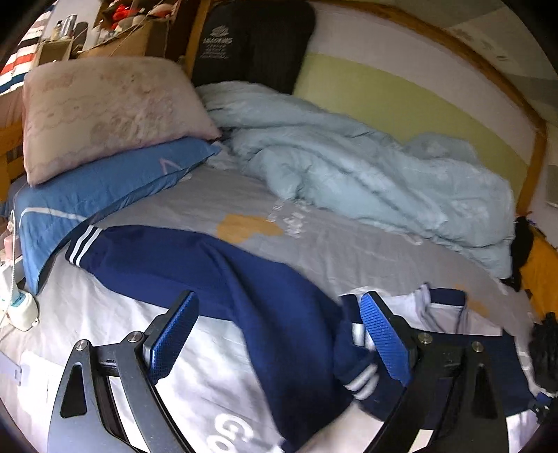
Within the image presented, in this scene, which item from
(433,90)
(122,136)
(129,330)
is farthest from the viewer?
(433,90)

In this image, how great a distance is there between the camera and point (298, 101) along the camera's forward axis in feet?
1.987

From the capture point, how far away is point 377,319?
3.48 inches

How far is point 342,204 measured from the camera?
1.772ft

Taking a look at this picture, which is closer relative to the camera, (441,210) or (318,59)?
(441,210)

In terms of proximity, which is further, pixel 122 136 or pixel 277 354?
pixel 122 136

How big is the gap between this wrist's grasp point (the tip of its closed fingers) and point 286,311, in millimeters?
153

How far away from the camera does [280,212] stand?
0.510 m

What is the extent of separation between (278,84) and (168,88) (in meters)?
0.475

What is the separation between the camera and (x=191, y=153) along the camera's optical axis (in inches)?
23.15

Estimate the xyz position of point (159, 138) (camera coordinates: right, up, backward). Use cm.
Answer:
(-31.4, 25.1, -47.0)

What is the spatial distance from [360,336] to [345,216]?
14.96 inches

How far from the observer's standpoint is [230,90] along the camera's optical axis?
61.0cm

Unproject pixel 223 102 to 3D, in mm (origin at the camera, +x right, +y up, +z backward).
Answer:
(-181, 432, -598)

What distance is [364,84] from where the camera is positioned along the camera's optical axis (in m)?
0.683

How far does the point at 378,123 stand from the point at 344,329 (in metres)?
0.845

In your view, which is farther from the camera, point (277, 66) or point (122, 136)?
point (277, 66)

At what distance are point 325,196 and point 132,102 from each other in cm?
54.9

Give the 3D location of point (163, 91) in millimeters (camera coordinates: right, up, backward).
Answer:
(-305, 377, -416)

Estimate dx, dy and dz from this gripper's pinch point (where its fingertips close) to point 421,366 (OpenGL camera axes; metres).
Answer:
(0.049, -0.011, 0.080)

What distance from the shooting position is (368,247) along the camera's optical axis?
1.576 ft

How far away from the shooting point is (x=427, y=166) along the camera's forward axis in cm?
54.6

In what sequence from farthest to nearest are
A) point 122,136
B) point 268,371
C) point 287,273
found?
point 122,136 > point 287,273 > point 268,371

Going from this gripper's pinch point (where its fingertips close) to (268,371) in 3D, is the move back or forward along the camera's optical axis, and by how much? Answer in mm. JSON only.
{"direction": "forward", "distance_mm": 39}

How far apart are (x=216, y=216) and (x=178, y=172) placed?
0.736 feet

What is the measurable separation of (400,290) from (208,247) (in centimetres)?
37.4

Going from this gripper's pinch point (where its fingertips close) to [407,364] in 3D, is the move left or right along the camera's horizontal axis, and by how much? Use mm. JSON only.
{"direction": "right", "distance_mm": 46}
